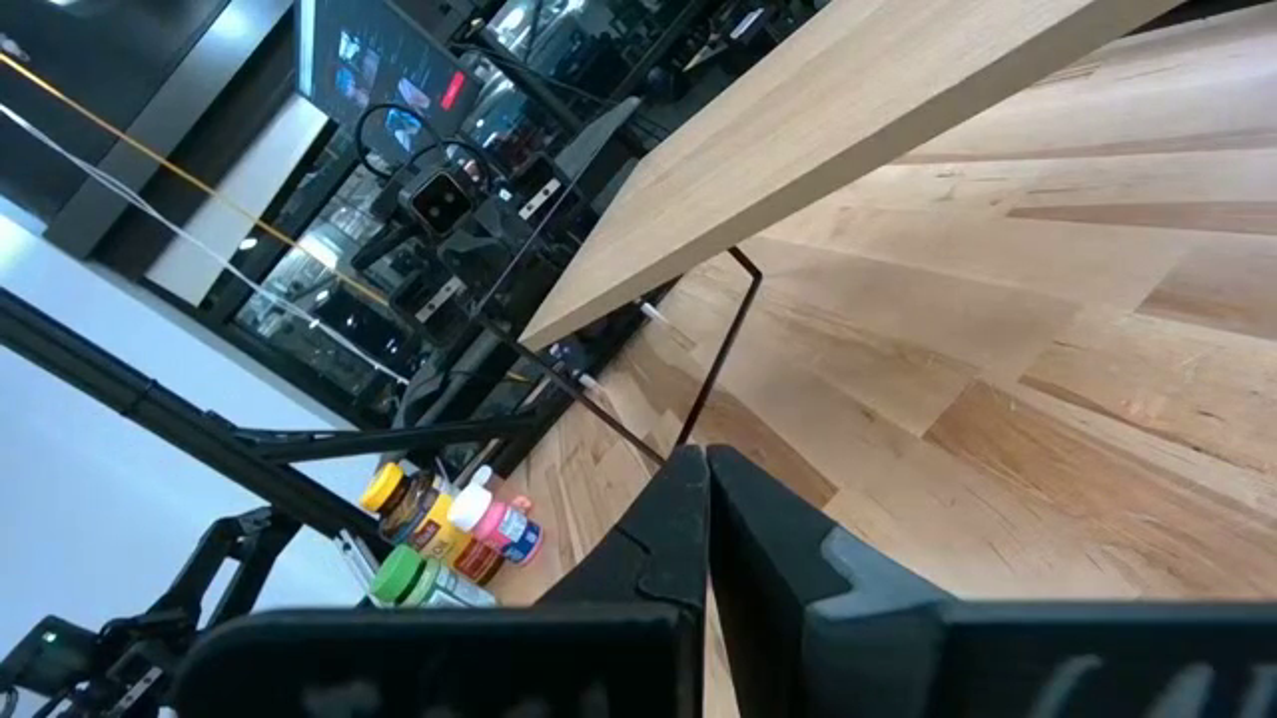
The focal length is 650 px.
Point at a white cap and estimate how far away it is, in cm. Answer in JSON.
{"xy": [471, 501], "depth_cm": 57.5}
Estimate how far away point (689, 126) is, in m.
0.44
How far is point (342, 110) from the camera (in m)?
1.31
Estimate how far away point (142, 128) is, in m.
2.66
